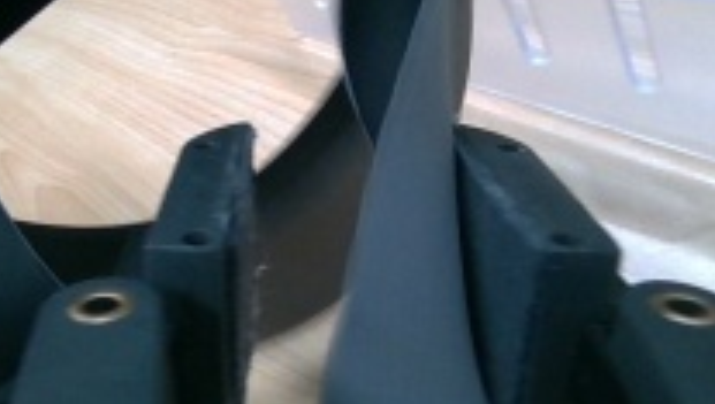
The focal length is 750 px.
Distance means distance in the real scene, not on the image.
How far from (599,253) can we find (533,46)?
0.193 meters

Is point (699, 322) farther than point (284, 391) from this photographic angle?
No

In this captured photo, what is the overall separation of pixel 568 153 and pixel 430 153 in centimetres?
17.3

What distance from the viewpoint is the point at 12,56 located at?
495 mm

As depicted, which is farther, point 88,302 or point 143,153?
point 143,153

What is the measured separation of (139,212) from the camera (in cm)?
33.5

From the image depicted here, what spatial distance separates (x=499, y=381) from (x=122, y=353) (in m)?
0.042

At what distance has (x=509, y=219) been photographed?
0.085 meters

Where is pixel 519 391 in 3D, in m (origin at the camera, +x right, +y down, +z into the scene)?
(0.017, 0.020, 0.082)

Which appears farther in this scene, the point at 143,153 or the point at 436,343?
the point at 143,153

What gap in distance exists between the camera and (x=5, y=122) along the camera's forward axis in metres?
0.439

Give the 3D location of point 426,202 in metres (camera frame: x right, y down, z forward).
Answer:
(0.009, 0.000, 0.097)

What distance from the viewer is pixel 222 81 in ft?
1.241

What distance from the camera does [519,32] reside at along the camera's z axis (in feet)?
0.845

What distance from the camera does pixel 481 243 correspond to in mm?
92

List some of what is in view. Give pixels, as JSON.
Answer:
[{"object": "sheet", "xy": [405, 177]}]

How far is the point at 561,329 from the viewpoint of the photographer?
8.0 centimetres
